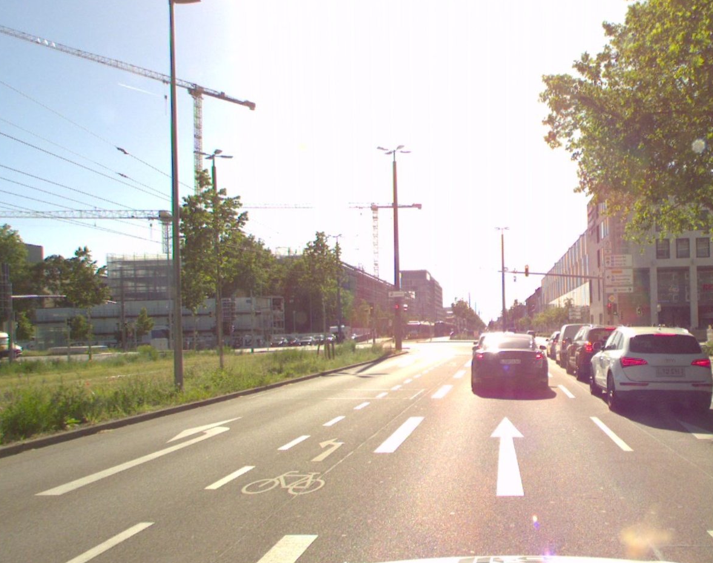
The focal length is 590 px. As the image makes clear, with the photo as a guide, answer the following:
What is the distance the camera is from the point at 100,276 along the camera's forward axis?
31.8 meters

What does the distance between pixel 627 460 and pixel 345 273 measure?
870 inches

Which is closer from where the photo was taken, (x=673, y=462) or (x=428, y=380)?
(x=673, y=462)

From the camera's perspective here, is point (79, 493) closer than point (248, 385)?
Yes

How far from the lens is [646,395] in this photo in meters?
9.57

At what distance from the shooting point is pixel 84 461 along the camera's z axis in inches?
300

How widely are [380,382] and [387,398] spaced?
427 centimetres

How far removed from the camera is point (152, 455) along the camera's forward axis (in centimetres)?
782

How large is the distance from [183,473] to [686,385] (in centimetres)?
803

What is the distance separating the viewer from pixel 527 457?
6546 mm

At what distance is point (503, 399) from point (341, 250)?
1699 cm

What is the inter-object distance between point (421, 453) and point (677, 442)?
11.3 feet

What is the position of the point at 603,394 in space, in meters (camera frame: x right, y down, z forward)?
(5.82, 2.60, 12.82)

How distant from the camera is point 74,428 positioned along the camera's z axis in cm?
953

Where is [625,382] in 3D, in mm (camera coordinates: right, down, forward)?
(4889, 1803, 9816)

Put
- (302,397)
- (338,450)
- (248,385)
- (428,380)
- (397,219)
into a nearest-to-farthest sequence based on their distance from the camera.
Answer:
1. (338,450)
2. (302,397)
3. (248,385)
4. (428,380)
5. (397,219)

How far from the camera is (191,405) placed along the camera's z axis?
12.3m

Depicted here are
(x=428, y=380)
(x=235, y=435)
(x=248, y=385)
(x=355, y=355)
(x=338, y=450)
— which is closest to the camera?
(x=338, y=450)

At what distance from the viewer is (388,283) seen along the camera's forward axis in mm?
42852

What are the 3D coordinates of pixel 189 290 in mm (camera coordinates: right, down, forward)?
(-9855, 685, 40505)

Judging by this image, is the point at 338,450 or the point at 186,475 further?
the point at 338,450

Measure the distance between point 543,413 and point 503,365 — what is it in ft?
13.1

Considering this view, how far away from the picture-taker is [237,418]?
10846 mm
